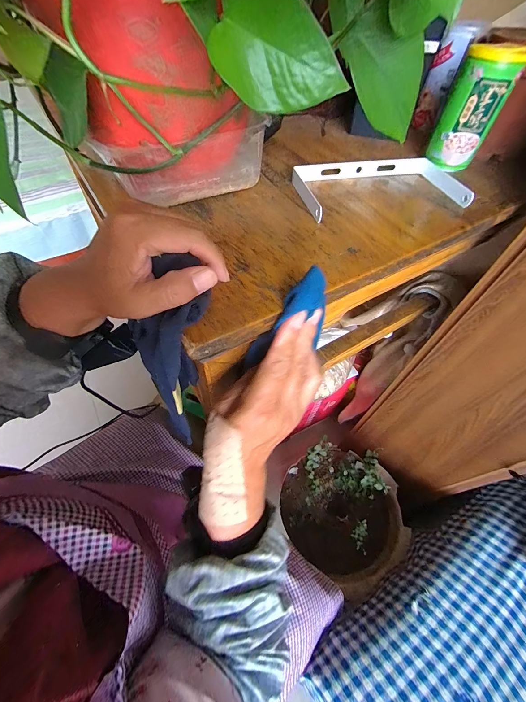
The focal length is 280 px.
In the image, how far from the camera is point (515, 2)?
40.5cm

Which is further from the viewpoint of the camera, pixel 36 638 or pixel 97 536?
pixel 97 536

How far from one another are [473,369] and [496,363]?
3.6cm

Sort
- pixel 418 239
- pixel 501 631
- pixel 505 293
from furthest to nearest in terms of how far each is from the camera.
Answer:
1. pixel 501 631
2. pixel 505 293
3. pixel 418 239

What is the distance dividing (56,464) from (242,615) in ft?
1.425

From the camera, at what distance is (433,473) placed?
2.067 ft

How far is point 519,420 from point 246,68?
1.762 ft

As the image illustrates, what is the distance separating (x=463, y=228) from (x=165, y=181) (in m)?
0.318

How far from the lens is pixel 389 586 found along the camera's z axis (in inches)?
19.75

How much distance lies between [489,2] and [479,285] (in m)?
0.430

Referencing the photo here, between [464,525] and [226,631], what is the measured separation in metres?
0.534

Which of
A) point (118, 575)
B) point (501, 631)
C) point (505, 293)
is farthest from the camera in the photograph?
point (501, 631)

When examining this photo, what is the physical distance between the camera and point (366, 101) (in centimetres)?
21.3

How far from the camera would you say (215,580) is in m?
0.226

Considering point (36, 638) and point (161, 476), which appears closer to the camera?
point (36, 638)

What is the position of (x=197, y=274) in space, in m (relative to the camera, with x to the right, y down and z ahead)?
(-0.044, -0.051, 0.187)

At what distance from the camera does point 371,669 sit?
0.408 m

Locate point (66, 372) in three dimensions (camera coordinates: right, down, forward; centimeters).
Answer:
(-18.8, 2.1, 26.3)

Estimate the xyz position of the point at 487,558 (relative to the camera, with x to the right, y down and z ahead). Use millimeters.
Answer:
(396, 366, 493)

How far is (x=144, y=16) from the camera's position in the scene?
7.39 inches

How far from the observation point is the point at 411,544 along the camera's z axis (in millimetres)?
606

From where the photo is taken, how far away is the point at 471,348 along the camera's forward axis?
0.439 meters

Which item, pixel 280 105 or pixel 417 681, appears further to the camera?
pixel 417 681
